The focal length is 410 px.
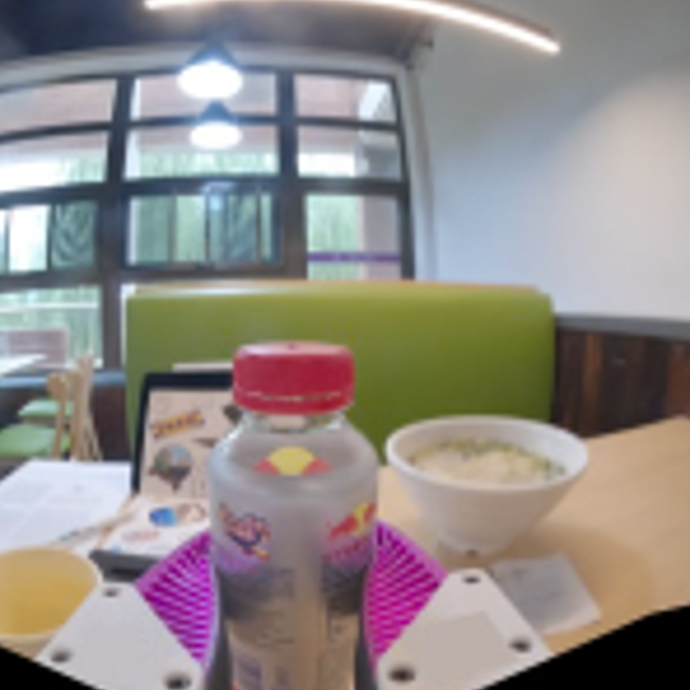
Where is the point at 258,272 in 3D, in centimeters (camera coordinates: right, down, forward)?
(-58.8, -50.6, 275.2)

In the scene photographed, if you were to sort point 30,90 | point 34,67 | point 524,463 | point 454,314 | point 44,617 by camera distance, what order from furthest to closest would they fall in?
point 30,90 → point 34,67 → point 454,314 → point 524,463 → point 44,617

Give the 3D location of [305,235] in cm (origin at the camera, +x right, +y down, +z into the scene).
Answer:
(-26.9, -78.4, 282.8)

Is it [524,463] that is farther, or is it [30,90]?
[30,90]

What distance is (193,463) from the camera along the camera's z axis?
48.5cm

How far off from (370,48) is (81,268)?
2727 mm

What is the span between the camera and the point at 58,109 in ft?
6.822

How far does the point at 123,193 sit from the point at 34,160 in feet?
2.671

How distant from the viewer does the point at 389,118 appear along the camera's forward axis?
289.6 cm

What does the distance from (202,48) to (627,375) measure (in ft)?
6.784

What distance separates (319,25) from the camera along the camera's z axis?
89.51 inches

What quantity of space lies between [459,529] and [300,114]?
122.03 inches

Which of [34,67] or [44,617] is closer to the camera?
[44,617]

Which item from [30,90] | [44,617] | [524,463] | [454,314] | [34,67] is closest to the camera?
[44,617]

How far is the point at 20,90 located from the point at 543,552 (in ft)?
12.491

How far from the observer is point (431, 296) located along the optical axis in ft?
3.693

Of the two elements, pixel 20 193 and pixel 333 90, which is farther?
pixel 333 90

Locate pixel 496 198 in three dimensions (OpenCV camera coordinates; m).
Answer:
(0.789, -0.744, 1.881)

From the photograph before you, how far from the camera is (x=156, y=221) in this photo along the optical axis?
2.498m

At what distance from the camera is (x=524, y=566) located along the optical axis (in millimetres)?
286

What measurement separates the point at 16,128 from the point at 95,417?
2341 mm

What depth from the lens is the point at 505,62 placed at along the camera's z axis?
1468 mm

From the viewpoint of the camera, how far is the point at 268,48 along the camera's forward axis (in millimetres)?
2428
